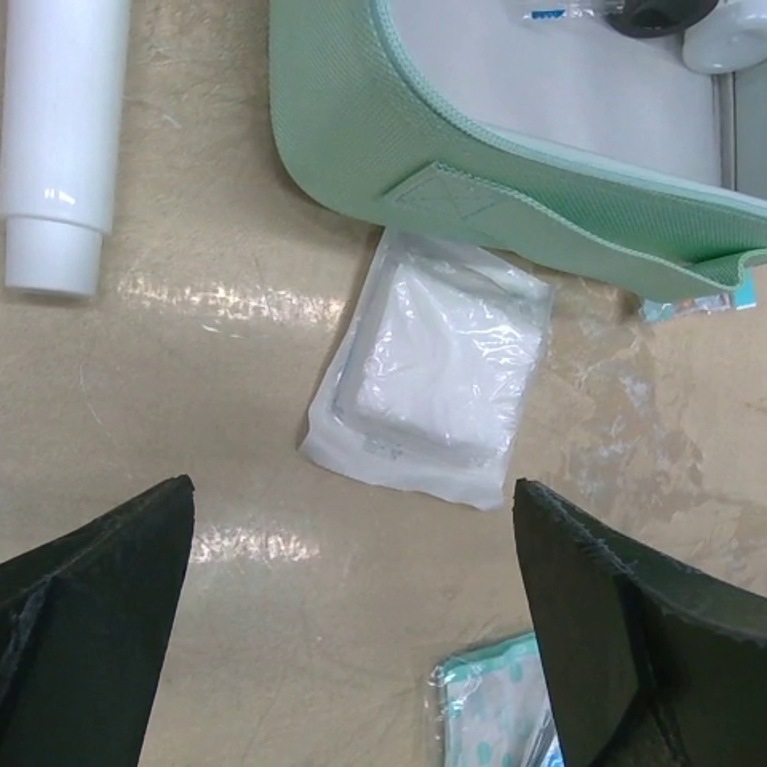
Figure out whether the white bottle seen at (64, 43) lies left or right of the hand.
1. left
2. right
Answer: 1
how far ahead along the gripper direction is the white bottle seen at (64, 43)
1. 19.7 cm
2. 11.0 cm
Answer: 2
